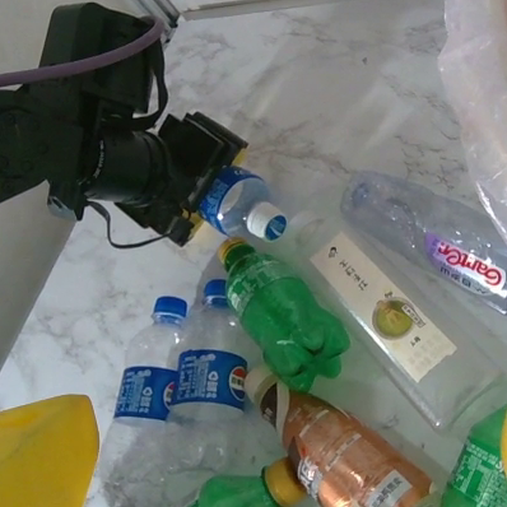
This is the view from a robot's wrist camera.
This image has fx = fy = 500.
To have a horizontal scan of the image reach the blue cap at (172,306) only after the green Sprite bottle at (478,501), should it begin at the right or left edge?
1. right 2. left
1. right
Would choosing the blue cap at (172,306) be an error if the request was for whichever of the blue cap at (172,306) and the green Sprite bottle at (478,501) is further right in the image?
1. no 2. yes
2. yes
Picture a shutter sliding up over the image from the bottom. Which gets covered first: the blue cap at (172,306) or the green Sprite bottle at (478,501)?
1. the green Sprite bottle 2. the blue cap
1. the green Sprite bottle
